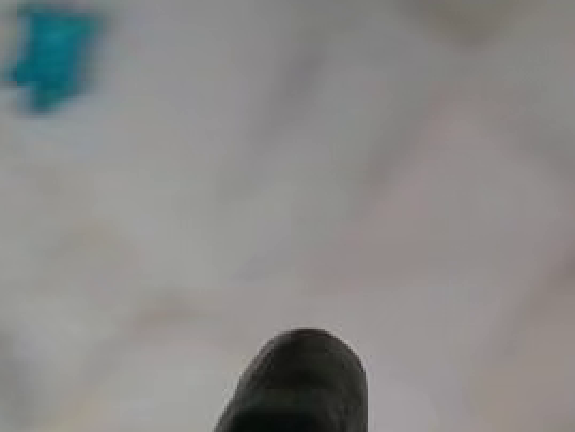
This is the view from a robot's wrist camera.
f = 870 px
what depth is point x=69, y=407 at
29.8 inches
Can you tell how far point x=336, y=75 is from the camera?
30.6 inches
Tell me the distance from the viewpoint to point x=116, y=165.
31.2 inches
need distance point x=99, y=184 to point x=407, y=407
13.1 inches
From this vantage point, how far off is point x=387, y=37?
30.5 inches
Measure point x=116, y=165 to point x=336, y=75, straight line.
8.1 inches
From this vantage point, how far off is point x=407, y=407?
25.6 inches
How far from the camera would you say point x=99, y=184 is?
31.2 inches
